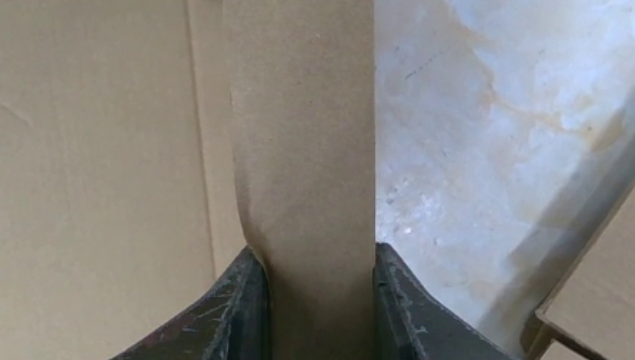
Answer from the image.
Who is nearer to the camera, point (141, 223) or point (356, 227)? Point (356, 227)
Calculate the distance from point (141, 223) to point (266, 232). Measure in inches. About 5.6 inches
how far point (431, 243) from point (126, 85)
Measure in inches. About 5.5 inches
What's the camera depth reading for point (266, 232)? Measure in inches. About 5.0 inches
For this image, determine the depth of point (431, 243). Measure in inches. About 10.3 inches
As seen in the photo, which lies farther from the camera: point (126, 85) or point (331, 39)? Point (126, 85)
